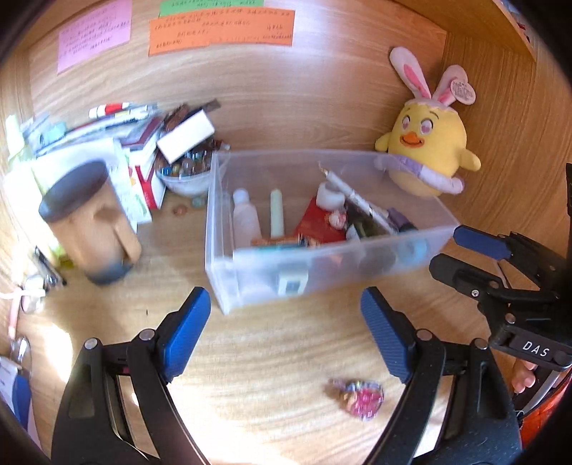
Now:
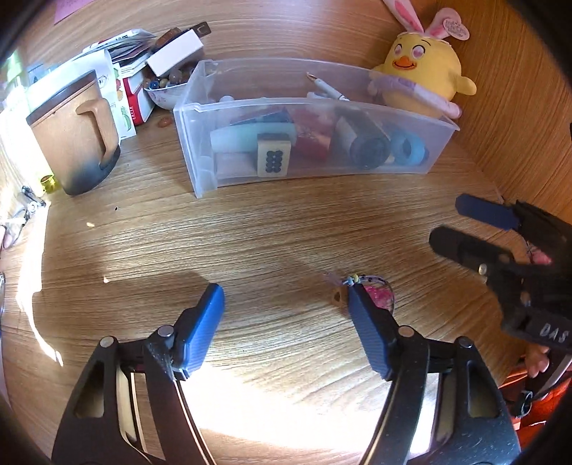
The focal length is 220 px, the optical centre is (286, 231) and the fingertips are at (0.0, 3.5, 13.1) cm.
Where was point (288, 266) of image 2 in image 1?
[305, 376]
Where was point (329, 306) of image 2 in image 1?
[335, 404]
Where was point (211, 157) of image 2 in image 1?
[235, 278]
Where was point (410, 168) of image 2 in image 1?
[412, 266]
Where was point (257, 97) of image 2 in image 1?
[271, 189]
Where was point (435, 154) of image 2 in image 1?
[437, 249]
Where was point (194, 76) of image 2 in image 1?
[211, 182]
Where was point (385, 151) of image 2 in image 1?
[391, 258]
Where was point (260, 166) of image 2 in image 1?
[281, 290]
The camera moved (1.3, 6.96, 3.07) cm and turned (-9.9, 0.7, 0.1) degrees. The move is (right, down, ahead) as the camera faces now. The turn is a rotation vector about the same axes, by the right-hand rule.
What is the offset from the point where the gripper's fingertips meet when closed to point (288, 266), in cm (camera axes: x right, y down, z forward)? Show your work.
In image 1: (305, 376)
Lens distortion: too large to triangulate
Depth by eye: about 14.0 cm
Right of the camera = (x - centre x) * depth / focal length = (288 - 286) * 14.0 / 220 = 0.1 cm
Down from the camera = (y - centre y) * depth / focal length = (266 - 231) * 14.0 / 220 = 2.2 cm
From the fingertips = (right, down, depth) - fingertips = (0.1, 2.2, 14.0) - (0.0, 3.5, 13.1) = (0.1, -1.3, 0.9) cm
If I closed now, would that point be between the fingertips? maybe
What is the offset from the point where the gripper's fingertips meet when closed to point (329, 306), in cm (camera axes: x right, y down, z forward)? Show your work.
In image 1: (335, 404)
Lens distortion: too large to triangulate
Depth by eye: about 12.6 cm
Right of the camera: about 2.6 cm
Down from the camera: about 4.6 cm
From the fingertips = (right, down, depth) - fingertips = (2.6, 4.6, 12.6) - (0.0, 3.5, 13.1) = (2.6, 1.1, -0.5) cm
If I closed now, would that point be between the fingertips? maybe
